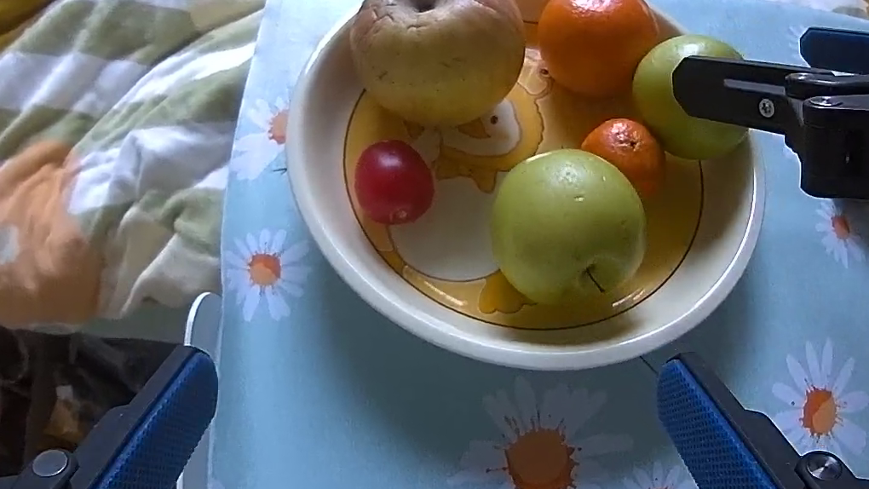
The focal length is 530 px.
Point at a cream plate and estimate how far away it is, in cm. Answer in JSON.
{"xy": [431, 275], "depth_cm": 19.9}
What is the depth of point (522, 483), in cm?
16.7
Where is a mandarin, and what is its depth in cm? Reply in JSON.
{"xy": [596, 29], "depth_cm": 21.0}
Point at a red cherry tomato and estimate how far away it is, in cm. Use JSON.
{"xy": [393, 183], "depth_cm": 19.2}
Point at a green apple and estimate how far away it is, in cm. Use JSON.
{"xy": [568, 221], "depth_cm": 16.2}
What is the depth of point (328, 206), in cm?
18.9
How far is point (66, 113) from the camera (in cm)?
47.5
